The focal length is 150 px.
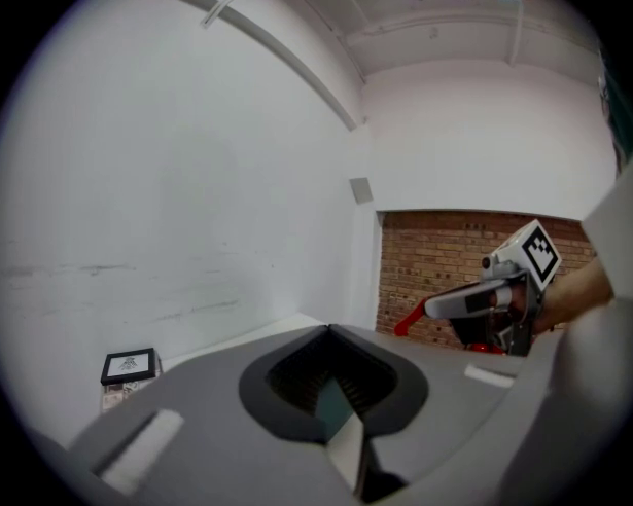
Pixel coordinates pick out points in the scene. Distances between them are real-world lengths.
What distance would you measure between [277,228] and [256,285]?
244mm

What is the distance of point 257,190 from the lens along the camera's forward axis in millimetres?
546

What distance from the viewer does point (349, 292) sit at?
1.220 metres

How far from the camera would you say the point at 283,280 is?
0.678 metres

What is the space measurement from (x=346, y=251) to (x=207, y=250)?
2.983ft

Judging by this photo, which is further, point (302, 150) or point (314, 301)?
point (314, 301)

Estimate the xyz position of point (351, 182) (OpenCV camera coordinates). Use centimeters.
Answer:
(27.0, -55.0, 112.7)

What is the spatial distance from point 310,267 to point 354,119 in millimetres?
1248

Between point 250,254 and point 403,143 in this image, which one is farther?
point 403,143

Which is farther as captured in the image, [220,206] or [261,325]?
[261,325]

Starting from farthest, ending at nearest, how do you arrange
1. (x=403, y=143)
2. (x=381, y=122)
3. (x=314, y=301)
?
(x=381, y=122) > (x=403, y=143) > (x=314, y=301)

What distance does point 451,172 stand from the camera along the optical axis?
832 millimetres

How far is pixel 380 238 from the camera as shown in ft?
4.277

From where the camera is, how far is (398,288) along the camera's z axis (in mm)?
1230

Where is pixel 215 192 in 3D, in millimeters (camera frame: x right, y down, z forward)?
(-319, -190, 425)

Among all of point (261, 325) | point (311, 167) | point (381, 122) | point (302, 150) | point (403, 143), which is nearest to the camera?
point (261, 325)

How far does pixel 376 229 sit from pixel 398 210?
0.241 meters

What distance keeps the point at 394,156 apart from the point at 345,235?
0.777m

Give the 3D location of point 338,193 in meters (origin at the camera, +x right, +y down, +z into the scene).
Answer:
(0.145, -0.403, 1.006)

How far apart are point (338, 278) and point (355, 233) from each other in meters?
0.415

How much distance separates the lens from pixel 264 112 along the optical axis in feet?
1.646

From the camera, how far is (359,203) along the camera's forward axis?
122.6 cm

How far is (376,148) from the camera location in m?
1.135
